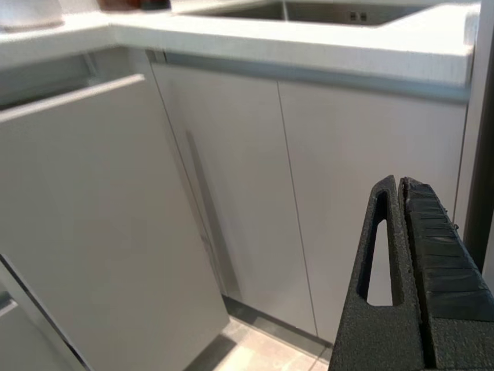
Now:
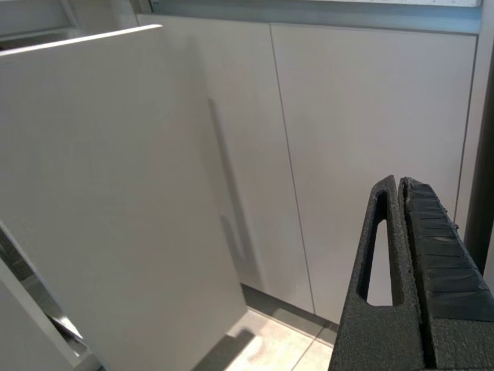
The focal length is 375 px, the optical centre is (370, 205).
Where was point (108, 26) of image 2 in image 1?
[125, 73]
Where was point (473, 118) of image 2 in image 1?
[464, 174]
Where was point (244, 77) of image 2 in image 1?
[252, 125]
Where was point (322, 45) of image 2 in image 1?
[325, 103]
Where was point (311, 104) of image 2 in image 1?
[315, 153]
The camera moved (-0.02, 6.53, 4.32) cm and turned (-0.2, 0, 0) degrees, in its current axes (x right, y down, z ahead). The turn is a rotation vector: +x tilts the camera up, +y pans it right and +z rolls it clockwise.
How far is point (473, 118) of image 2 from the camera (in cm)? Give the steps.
Match in image 1: (464, 174)
Lens distortion: small
Corrected for the turn = (464, 174) rotated by (0.2, 0, 0) degrees = (464, 173)
Parallax in y = 173 - 118 = 55 px
Pixels from centre = 173 - 205 = -32 px
Depth = (focal length * move down - pixels from centre * move ahead) / parallax = (375 * 6.53 - (-32) * 4.32) / 55 = (2448.75 - (-138.24)) / 55 = 2586.99 / 55 = 47.0 cm
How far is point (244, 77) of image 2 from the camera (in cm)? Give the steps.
Match in image 1: (252, 125)
Lens distortion: small
Corrected for the turn = (252, 125) rotated by (0.2, 0, 0) degrees = (252, 124)
Parallax in y = 124 - 77 = 47 px
Pixels from centre = 124 - 205 = -81 px
Depth = (focal length * move down - pixels from centre * move ahead) / parallax = (375 * 6.53 - (-81) * 4.32) / 47 = (2448.75 - (-349.92)) / 47 = 2798.67 / 47 = 59.5 cm
